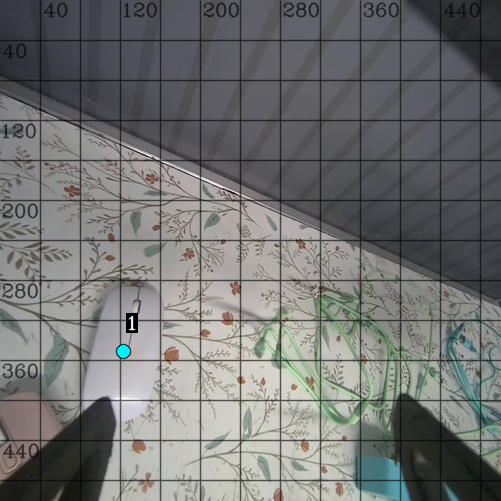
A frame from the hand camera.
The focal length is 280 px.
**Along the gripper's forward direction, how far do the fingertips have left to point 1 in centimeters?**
11.9 centimetres

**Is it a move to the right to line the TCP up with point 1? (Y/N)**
N

